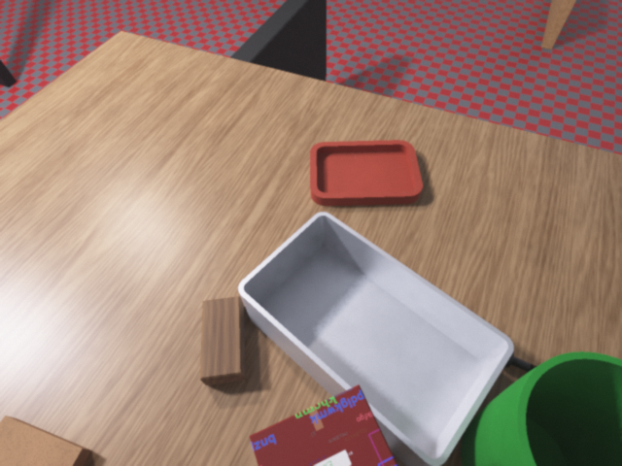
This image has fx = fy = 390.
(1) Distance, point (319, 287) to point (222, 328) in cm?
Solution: 10.1cm.
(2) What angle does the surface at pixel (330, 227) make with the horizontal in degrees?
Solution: 90°.
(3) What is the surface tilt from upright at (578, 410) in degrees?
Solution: 4°.
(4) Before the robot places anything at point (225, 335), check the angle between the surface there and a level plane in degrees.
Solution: 0°.
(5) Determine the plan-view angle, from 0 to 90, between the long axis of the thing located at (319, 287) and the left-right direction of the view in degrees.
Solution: 42°.
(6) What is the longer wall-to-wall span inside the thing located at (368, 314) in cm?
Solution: 19.0cm.
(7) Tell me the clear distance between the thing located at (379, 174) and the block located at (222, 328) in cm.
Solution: 14.6cm.
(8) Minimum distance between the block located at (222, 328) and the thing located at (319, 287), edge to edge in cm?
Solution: 0.5cm.
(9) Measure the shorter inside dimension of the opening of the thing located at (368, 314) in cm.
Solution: 10.5cm.
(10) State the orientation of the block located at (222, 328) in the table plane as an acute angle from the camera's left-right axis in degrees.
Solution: 83°.
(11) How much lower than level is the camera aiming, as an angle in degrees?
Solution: 56°.
